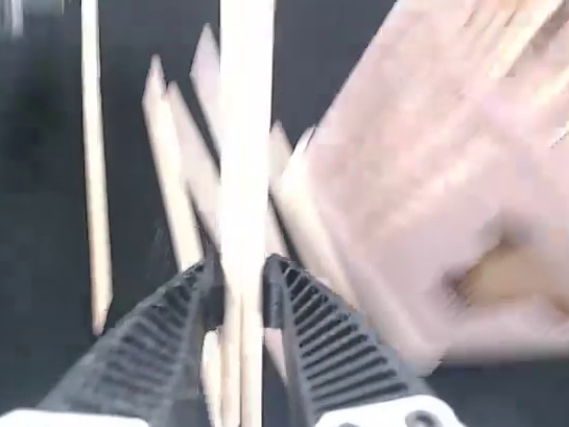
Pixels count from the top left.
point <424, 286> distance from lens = 228 mm
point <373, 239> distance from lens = 239 mm
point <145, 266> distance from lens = 253 mm
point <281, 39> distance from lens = 322 mm
